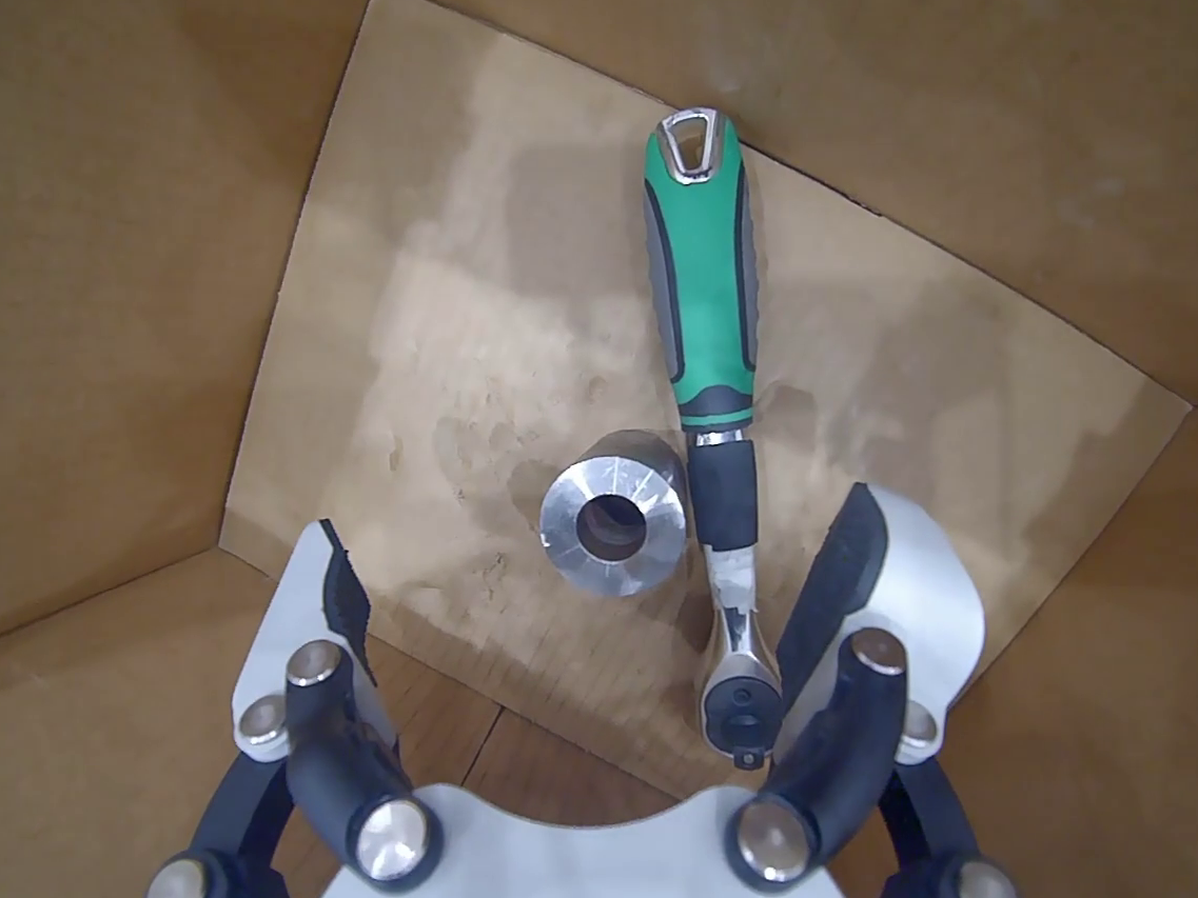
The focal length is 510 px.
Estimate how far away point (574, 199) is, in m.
0.158
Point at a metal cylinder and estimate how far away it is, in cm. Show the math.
Pixel: (610, 518)
Endpoints: (541, 512), (685, 512)
Size in pixels = 685 − 541 = 144 px
Real size ≈ 3.8 cm
Distance from the camera = focal length × real size ÷ size in pixels = 510 × 3.8 ÷ 144 = 13.5 cm
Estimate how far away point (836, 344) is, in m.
0.157
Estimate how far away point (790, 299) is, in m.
0.156
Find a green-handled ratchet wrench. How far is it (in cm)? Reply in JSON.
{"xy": [700, 225], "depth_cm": 13.7}
